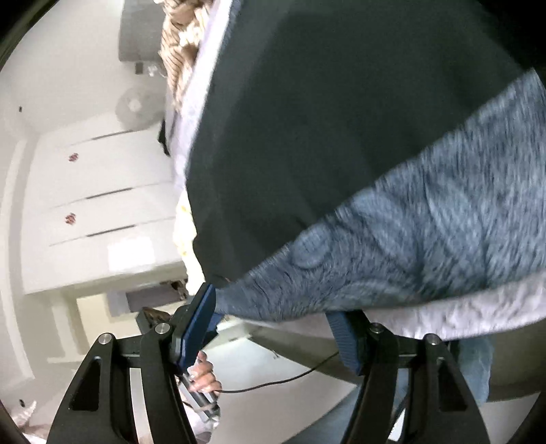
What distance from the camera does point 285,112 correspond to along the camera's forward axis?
0.131 m

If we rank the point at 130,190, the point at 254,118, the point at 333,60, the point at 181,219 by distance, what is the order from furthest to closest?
the point at 130,190 > the point at 181,219 > the point at 254,118 > the point at 333,60

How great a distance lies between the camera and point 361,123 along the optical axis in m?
0.087

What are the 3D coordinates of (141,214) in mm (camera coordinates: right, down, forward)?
(-1130, -158, 1631)

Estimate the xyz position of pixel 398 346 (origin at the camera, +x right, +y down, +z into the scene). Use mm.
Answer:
(45, 40, 55)

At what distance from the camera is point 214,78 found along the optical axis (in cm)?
22.0

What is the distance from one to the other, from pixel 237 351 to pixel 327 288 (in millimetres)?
1899

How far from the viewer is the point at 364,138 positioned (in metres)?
0.088

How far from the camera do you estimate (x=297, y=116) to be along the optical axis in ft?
0.402

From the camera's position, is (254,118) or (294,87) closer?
(294,87)

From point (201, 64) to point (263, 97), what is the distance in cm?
31.2

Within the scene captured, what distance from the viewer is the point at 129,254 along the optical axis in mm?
1511

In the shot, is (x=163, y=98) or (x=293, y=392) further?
(x=163, y=98)

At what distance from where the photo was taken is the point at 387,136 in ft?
0.256

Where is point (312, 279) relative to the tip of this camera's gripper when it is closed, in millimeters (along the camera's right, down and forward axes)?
(22, -12, -21)

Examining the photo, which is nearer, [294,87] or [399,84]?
[399,84]

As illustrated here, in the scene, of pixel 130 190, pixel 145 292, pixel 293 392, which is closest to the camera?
pixel 293 392

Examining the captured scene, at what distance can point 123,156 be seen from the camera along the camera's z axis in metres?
1.650

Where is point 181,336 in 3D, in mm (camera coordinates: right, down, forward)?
(-32, 38, 66)

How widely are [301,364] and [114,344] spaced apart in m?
1.553

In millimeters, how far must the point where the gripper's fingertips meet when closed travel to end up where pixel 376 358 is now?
85

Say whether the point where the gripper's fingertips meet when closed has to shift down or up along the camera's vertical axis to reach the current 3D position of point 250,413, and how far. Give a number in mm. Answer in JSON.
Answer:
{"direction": "down", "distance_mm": 950}

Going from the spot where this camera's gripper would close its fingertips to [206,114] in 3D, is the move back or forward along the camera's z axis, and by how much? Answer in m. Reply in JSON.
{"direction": "forward", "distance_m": 0.139}

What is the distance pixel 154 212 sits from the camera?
1690mm

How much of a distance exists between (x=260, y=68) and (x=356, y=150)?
11.2cm

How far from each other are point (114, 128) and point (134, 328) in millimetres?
3087

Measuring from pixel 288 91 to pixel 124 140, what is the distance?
2.351m
